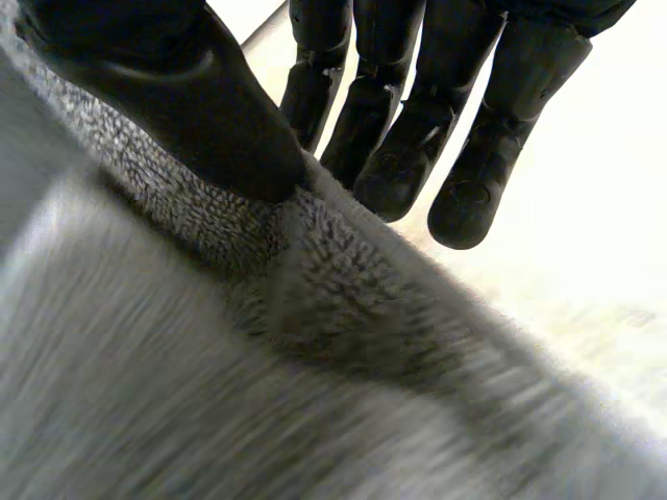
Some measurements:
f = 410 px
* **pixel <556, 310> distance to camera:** 21.2 inches
